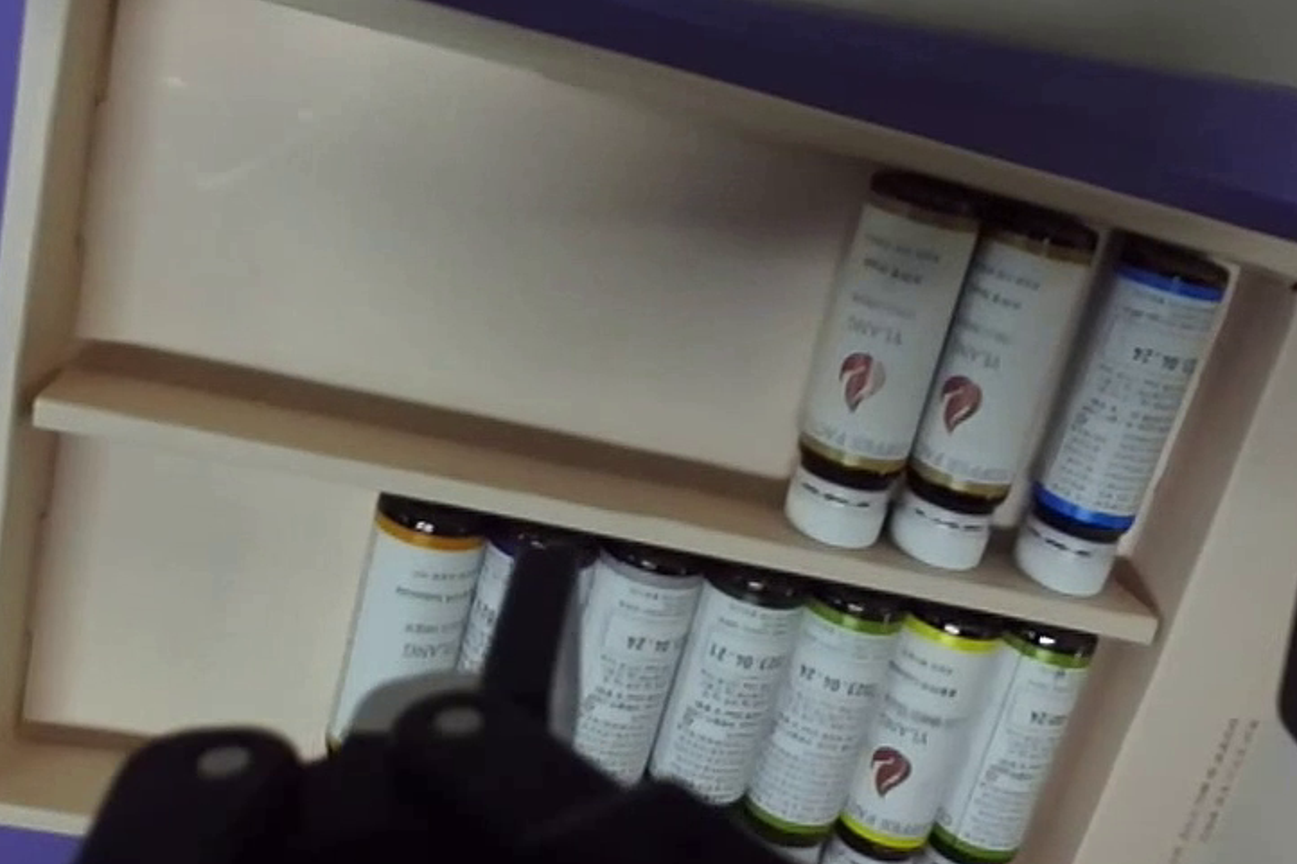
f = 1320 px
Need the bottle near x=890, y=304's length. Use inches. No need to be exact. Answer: 3 inches
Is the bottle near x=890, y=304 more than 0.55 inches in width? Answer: yes
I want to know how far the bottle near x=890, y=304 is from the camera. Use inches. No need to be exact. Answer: 10 inches
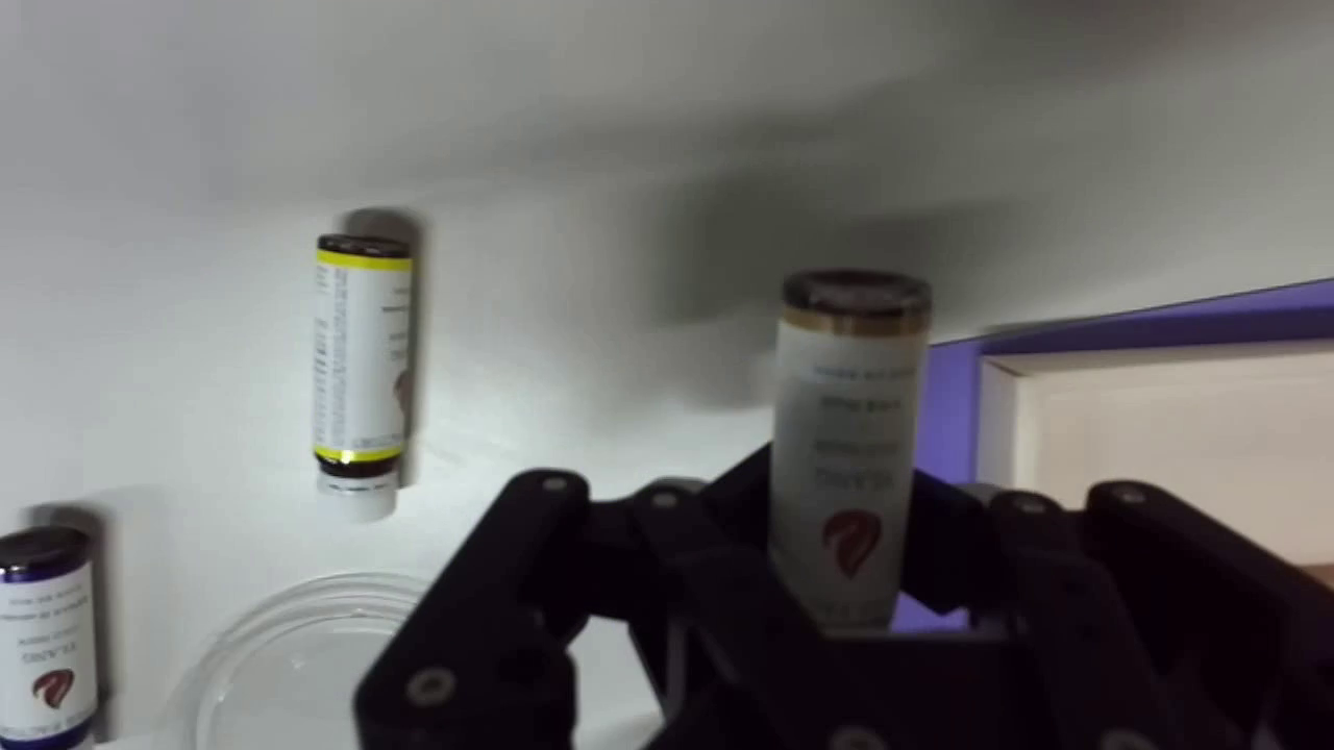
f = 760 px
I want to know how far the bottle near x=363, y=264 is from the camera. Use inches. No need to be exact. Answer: 8 inches
